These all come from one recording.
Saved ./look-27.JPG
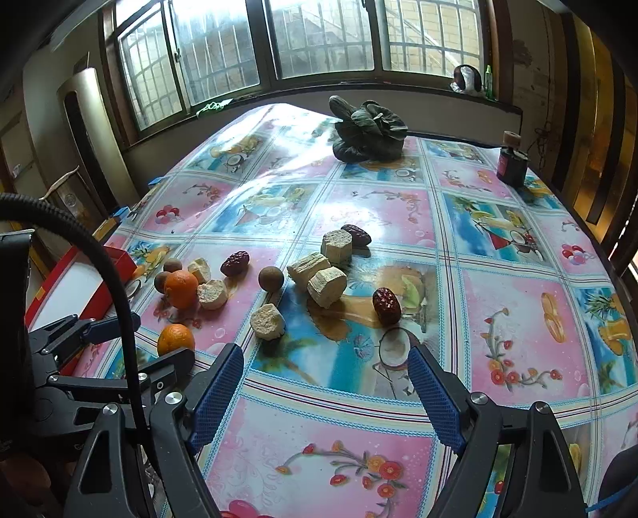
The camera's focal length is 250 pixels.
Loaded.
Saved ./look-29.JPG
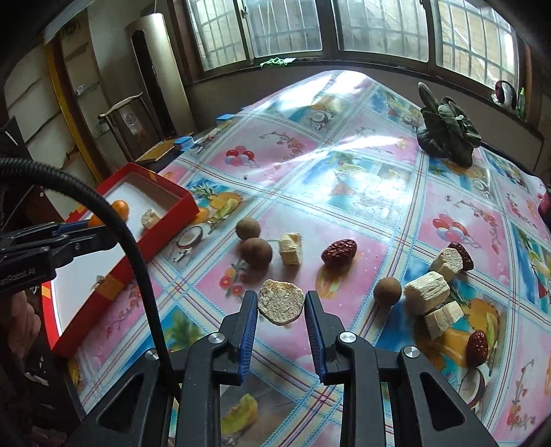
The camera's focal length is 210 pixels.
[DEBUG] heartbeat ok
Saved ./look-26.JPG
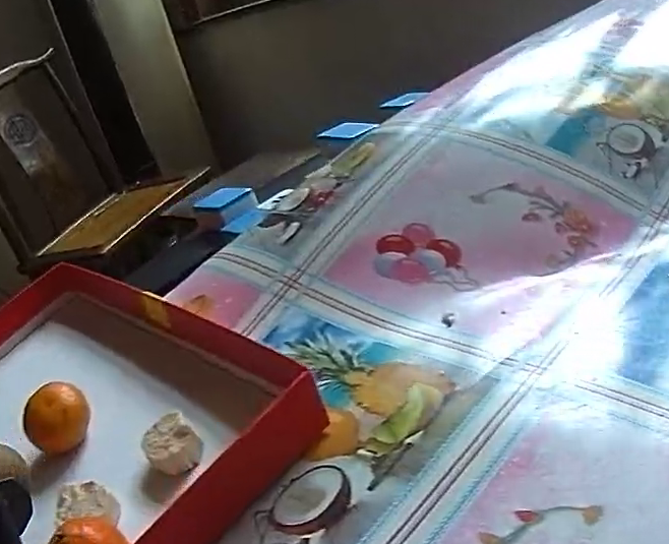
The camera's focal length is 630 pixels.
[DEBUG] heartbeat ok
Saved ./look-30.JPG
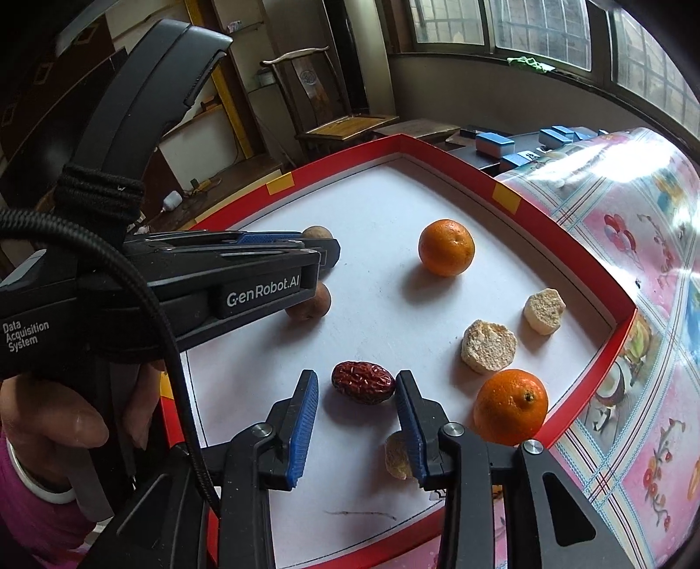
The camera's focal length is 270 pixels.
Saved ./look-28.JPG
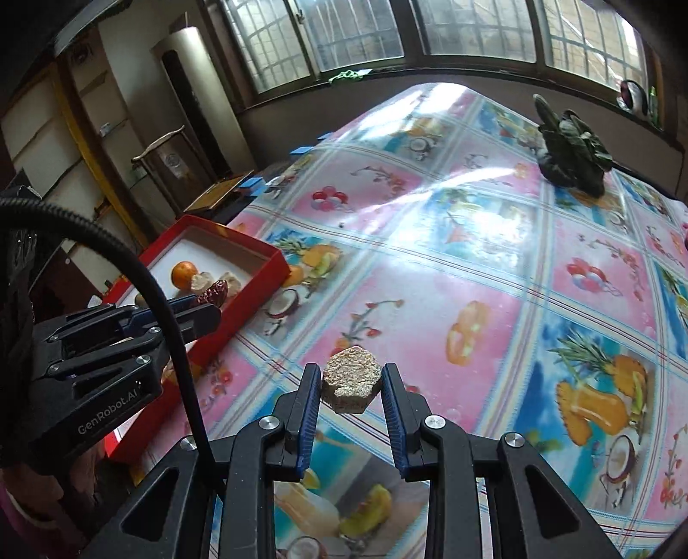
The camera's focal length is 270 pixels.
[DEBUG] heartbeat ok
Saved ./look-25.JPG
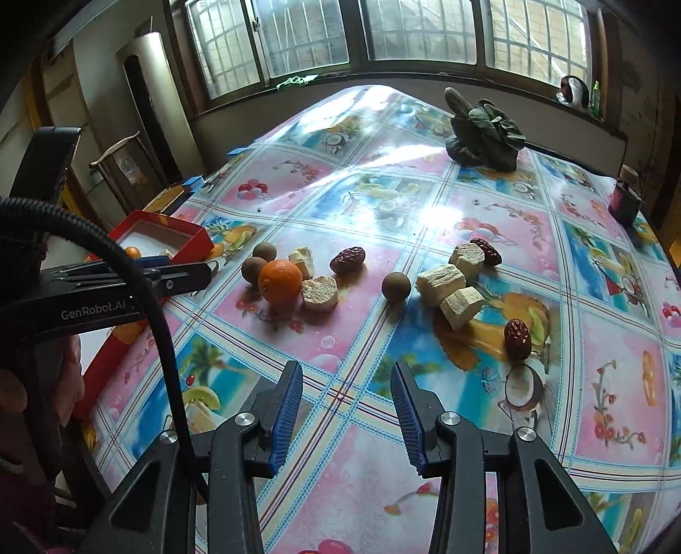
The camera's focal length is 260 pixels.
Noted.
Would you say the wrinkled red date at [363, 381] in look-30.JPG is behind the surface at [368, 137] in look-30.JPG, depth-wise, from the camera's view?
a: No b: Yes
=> a: No
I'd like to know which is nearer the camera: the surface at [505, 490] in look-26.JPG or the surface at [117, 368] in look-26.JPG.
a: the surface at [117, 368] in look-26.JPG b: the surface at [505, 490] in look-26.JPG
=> b: the surface at [505, 490] in look-26.JPG
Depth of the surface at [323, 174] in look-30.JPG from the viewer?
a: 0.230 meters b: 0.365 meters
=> a: 0.230 meters
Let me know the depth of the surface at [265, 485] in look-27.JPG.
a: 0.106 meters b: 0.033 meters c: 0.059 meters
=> a: 0.106 meters
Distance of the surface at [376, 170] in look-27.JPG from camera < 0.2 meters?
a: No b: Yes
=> a: No
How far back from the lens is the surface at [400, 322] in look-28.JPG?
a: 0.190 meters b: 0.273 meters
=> a: 0.190 meters
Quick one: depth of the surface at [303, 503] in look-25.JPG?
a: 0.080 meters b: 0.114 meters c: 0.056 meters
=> b: 0.114 meters
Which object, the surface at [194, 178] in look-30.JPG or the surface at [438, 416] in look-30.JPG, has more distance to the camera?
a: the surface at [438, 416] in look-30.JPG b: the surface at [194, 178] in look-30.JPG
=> b: the surface at [194, 178] in look-30.JPG
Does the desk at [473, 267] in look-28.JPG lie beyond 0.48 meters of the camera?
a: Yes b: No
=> b: No
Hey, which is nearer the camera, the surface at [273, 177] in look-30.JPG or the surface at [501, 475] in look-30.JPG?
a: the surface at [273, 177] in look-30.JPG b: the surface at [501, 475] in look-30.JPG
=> b: the surface at [501, 475] in look-30.JPG
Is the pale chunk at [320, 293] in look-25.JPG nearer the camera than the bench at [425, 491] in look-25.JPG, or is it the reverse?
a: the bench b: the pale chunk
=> a: the bench
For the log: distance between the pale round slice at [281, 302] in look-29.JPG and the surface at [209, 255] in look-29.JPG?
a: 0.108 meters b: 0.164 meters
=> a: 0.108 meters
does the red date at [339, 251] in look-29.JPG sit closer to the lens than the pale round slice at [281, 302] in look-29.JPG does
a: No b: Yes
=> a: No
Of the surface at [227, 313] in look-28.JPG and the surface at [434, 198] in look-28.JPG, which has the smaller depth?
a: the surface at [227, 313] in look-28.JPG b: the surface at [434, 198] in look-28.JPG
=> a: the surface at [227, 313] in look-28.JPG
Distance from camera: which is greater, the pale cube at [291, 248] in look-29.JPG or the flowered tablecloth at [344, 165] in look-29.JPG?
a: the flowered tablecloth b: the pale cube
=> a: the flowered tablecloth
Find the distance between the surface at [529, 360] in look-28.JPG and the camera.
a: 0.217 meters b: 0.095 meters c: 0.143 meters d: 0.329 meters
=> c: 0.143 meters
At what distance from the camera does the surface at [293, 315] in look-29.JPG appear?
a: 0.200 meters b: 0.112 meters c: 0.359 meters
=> b: 0.112 meters
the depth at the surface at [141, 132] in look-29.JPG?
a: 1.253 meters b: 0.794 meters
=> a: 1.253 meters
